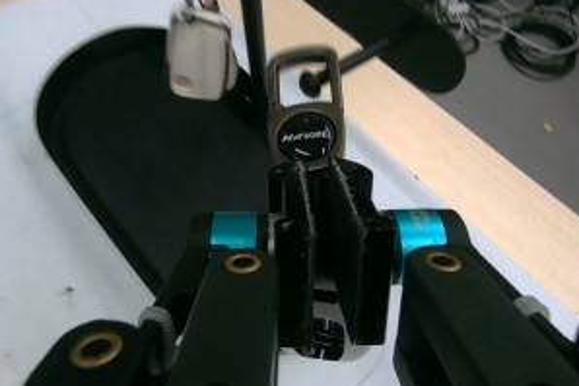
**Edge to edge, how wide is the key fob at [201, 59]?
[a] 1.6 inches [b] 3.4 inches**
[a] 1.6 inches

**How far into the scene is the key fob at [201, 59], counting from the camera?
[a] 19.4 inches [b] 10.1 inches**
[b] 10.1 inches

